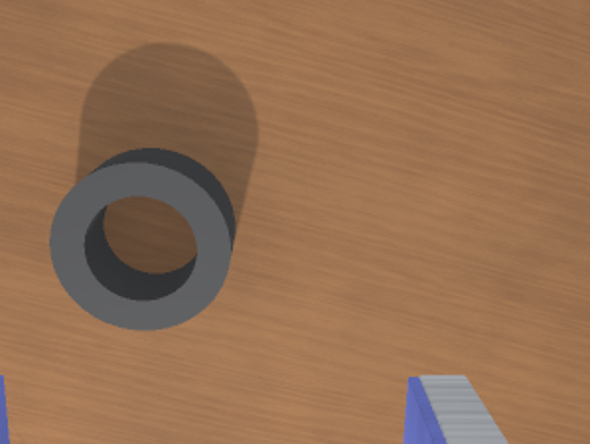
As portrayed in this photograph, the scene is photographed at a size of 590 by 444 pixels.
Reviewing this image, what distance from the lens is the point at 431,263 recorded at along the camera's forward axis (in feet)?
0.631

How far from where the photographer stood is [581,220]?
18.9cm

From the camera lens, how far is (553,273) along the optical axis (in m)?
0.195

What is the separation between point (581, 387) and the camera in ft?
0.689

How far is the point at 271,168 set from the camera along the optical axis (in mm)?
180

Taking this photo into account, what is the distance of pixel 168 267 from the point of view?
19.0 centimetres

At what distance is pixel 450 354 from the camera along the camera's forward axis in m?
0.204

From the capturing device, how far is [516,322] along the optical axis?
0.658 ft
